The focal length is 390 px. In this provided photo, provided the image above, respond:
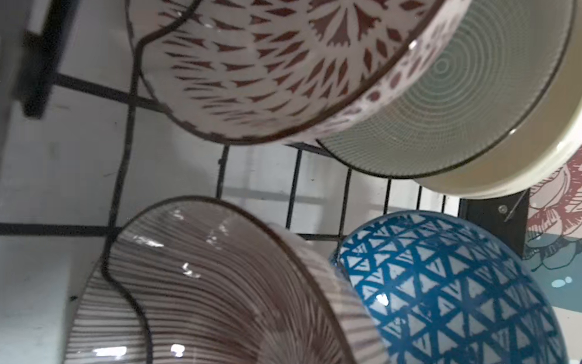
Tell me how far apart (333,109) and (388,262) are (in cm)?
10.4

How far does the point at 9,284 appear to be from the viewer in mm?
129

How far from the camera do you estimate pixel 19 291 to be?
0.131m

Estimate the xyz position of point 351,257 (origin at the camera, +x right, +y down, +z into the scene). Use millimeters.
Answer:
(31, 34, 188)

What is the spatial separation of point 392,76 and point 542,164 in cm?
10.4

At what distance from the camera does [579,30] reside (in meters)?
0.142

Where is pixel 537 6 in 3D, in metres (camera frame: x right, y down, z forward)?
(0.087, -0.058, 0.129)

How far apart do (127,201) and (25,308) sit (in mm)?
41

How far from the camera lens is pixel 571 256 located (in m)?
0.457

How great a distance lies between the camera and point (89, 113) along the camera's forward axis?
0.450 feet

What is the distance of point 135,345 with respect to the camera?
13.5cm

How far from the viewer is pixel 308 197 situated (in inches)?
8.13

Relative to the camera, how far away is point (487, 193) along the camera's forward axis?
16.1cm

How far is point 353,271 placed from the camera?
0.186 m

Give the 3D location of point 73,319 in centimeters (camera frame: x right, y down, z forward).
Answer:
(-6.9, 4.2, 13.8)
